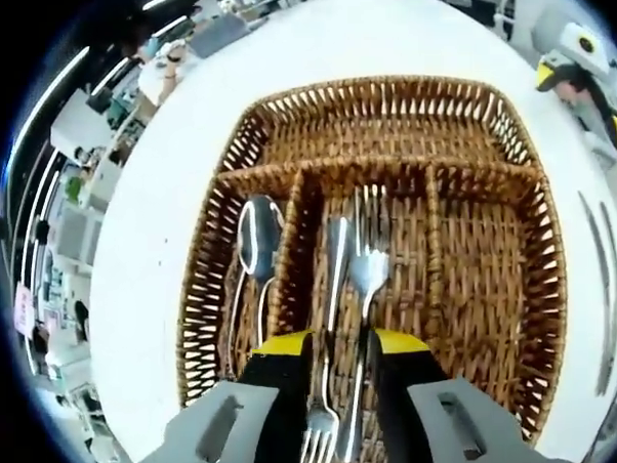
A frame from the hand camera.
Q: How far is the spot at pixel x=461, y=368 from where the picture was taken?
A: Around 94 millimeters
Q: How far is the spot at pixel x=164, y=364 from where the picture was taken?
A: Around 192 millimeters
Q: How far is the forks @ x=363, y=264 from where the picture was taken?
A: Around 140 millimeters
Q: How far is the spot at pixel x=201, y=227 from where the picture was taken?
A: Around 159 millimeters
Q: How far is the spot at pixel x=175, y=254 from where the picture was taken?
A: Around 235 millimeters
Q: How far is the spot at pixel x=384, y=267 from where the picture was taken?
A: Around 134 millimeters
